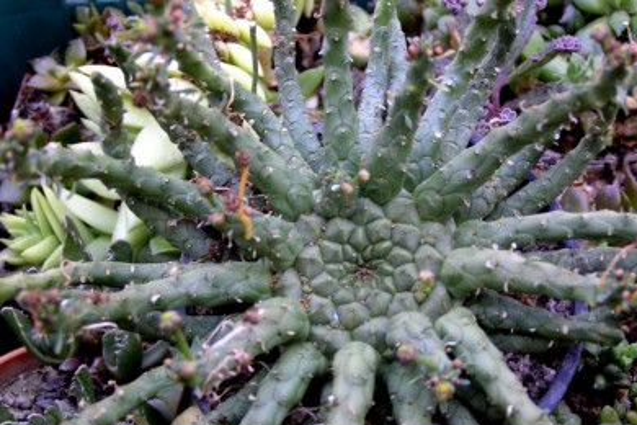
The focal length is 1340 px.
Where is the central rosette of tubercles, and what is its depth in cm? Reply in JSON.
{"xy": [371, 270], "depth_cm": 35.2}
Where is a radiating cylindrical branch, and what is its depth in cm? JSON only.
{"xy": [149, 295], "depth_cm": 32.4}
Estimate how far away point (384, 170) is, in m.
0.34
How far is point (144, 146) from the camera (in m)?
0.42
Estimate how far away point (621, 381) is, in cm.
39.5
